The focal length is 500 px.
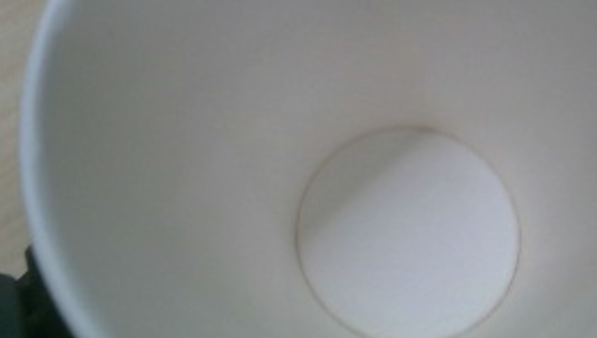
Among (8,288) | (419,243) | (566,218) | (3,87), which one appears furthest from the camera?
(3,87)

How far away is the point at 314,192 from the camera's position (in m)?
0.121

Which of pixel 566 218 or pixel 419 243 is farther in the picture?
pixel 419 243

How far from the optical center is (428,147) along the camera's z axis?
11.8 centimetres

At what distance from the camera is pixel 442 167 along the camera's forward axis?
4.54 inches

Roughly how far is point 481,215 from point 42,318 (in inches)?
3.36

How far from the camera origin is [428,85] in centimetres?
10.1

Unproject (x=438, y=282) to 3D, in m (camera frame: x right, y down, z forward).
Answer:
(0.030, 0.024, 0.106)

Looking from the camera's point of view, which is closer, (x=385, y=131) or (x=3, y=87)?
(x=385, y=131)

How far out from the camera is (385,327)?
10.5 cm

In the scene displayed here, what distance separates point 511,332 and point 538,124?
38 millimetres

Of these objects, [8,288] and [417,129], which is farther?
[417,129]

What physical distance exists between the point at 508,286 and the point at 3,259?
0.455 ft

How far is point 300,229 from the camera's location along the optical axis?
118 mm

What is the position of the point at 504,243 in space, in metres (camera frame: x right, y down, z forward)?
(0.044, 0.016, 0.105)

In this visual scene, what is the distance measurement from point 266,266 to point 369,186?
3.5cm

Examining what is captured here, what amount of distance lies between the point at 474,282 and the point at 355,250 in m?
0.026

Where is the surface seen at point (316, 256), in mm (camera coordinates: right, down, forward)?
(4, 20, 115)

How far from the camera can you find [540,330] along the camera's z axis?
0.268 feet

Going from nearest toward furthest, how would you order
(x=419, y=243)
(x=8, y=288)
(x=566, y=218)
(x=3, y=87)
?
1. (x=8, y=288)
2. (x=566, y=218)
3. (x=419, y=243)
4. (x=3, y=87)

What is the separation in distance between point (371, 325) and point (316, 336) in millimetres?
16

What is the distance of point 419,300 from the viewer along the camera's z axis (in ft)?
0.346

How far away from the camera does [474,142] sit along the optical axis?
0.364 ft
